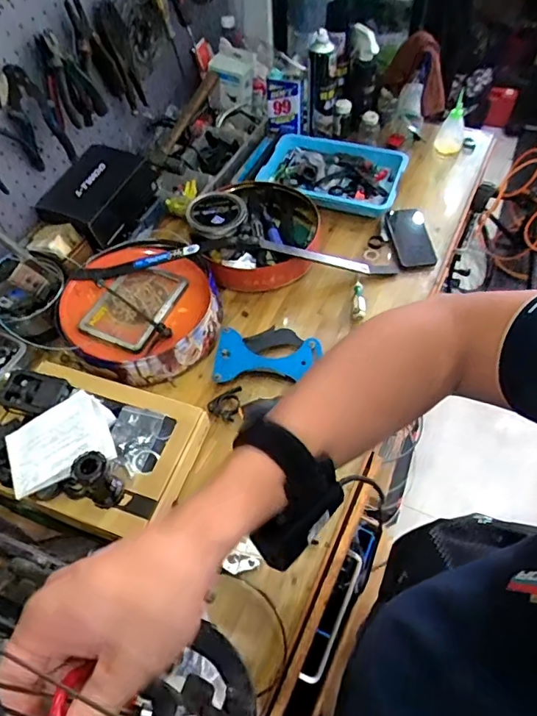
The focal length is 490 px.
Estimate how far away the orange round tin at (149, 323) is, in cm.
92.2
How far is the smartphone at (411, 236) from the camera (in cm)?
110.3
